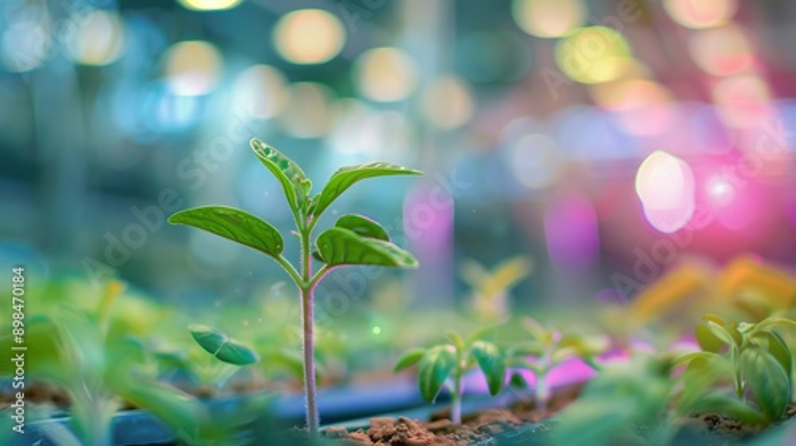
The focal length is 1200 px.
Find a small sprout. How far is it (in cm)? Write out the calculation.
Location: (306, 219)
Opposite edges: (293, 161), (316, 432)
Size in pixels = √((316 − 293)² + (432 − 161)²) = 272 px
Physical size ≈ 10.0 cm
Distance from the camera = focal length × physical size / size in pixels = 1200 × 10.0 / 272 = 44.1 cm
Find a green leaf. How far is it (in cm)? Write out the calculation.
Location: (233, 226)
Opposite edges: (174, 214), (284, 242)
Size in pixels = √((284 − 174)² + (242 − 214)²) = 114 px
Physical size ≈ 4.1 cm
Distance from the camera = focal length × physical size / size in pixels = 1200 × 4.1 / 114 = 43.2 cm
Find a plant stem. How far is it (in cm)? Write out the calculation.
Location: (308, 332)
Opposite edges: (304, 230), (312, 434)
Size in pixels = √((312 − 304)² + (434 − 230)²) = 204 px
Physical size ≈ 7.6 cm
Distance from the camera = focal length × physical size / size in pixels = 1200 × 7.6 / 204 = 44.7 cm
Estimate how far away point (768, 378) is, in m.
0.44
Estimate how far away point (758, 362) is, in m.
0.44
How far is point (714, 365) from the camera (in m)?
0.46
